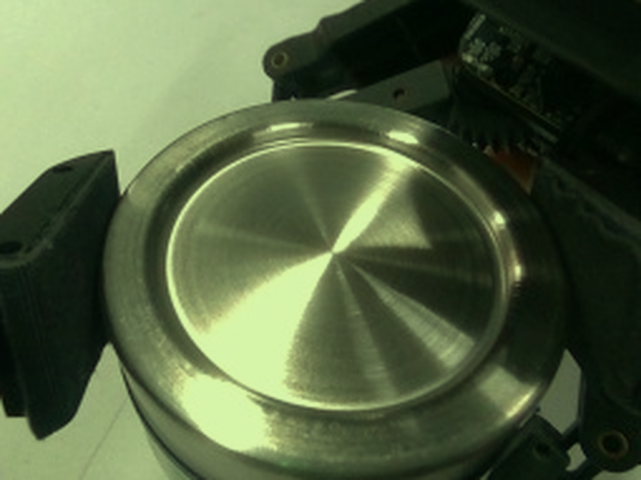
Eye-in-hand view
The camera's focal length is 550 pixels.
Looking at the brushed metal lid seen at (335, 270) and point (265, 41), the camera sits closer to the brushed metal lid seen at (335, 270).
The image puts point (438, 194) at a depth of 91 mm.
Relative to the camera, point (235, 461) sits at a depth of 66 mm.
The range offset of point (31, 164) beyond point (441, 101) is 139 mm.
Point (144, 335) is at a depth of 73 mm.
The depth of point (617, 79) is 86 mm.
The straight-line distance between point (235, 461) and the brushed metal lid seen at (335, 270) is 30 mm.
